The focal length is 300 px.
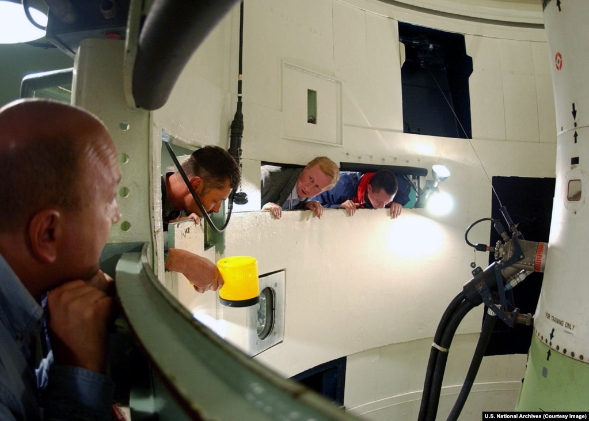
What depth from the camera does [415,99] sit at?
8.99ft

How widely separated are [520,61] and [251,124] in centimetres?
249

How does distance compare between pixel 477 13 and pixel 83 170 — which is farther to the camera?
pixel 477 13

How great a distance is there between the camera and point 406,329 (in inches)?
94.4

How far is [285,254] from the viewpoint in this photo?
5.98 feet

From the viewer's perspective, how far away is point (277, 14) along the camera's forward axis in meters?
1.75

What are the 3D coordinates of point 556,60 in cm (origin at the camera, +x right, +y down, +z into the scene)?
(110, -63, 127)

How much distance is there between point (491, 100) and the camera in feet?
8.31

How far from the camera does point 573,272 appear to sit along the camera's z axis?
1144mm

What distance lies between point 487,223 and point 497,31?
1615mm

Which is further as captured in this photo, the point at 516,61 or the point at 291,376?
the point at 516,61

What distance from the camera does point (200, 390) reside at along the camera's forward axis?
21 cm

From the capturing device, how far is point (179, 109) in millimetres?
1025

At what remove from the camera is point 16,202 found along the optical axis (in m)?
0.35

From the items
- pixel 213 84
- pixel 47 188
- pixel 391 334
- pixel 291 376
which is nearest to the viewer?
pixel 47 188

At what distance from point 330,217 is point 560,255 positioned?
1.16m

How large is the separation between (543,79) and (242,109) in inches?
106

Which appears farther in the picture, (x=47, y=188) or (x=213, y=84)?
(x=213, y=84)

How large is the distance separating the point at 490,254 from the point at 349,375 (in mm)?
1544

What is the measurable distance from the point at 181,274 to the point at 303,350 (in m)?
1.20

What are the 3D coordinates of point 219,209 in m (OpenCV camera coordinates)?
(-0.37, 0.00, 1.51)

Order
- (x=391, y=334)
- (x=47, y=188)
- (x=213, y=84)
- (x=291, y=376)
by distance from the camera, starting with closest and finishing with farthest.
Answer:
(x=47, y=188)
(x=213, y=84)
(x=291, y=376)
(x=391, y=334)

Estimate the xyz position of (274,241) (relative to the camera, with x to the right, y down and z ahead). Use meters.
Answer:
(-0.12, 0.18, 1.76)
